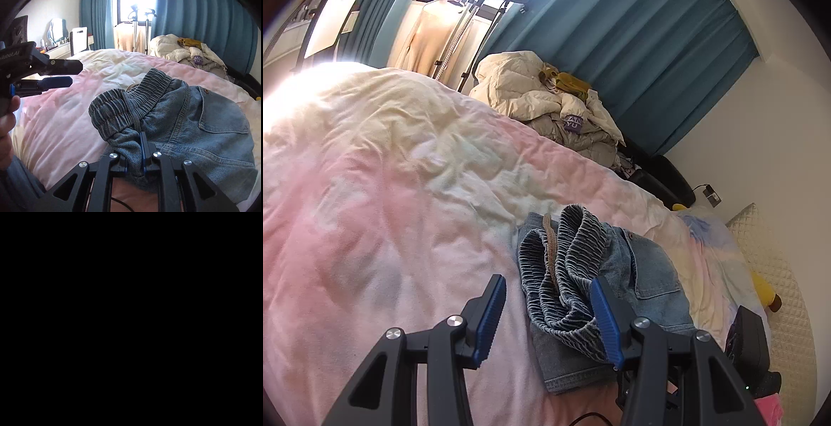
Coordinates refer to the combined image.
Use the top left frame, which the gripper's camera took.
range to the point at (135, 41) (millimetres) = 1034
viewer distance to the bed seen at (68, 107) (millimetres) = 225
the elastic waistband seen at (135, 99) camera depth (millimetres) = 150
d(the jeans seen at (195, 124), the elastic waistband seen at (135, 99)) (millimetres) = 103
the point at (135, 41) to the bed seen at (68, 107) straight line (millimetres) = 1193
